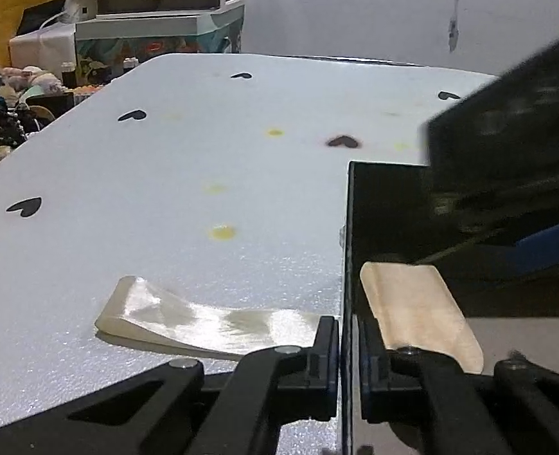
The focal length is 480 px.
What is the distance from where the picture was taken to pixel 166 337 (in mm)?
208

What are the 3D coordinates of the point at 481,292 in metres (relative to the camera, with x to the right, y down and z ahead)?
(0.106, 0.035, 0.236)

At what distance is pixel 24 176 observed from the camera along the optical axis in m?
0.358

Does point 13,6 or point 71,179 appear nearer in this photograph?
point 71,179

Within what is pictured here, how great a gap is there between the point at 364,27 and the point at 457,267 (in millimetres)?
1042

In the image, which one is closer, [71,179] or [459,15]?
[71,179]

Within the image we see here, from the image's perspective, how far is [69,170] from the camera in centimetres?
36.6

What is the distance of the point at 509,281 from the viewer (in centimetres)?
24.0

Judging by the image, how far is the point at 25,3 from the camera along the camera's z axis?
3.357 ft

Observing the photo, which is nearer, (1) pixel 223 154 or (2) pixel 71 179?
(2) pixel 71 179

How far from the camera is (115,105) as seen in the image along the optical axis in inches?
19.35

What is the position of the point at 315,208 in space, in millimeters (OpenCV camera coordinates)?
(23, -12, 311)

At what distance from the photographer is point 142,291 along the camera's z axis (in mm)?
229

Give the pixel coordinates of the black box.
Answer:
[352,236]

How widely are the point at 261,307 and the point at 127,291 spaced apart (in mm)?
67

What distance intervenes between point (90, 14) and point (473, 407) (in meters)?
1.264

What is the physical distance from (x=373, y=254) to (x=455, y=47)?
1.050 metres

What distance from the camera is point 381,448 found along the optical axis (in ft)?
0.541
